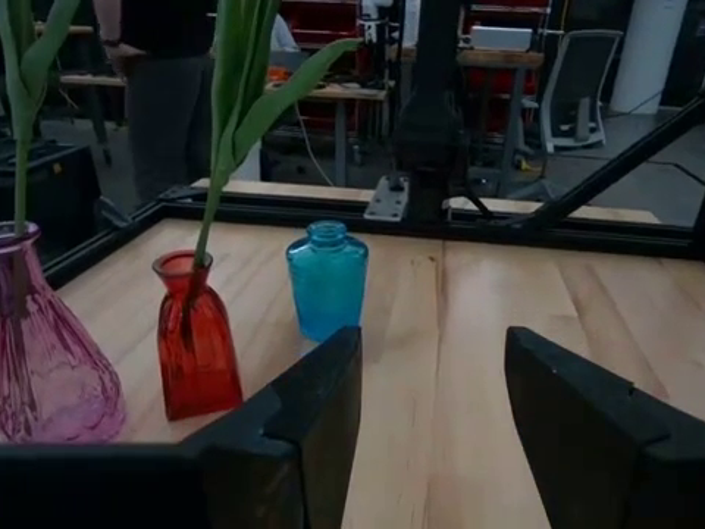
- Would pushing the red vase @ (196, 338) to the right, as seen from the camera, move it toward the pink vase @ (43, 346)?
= no
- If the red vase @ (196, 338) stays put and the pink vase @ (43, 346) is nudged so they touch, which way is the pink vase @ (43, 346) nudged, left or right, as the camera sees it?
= right
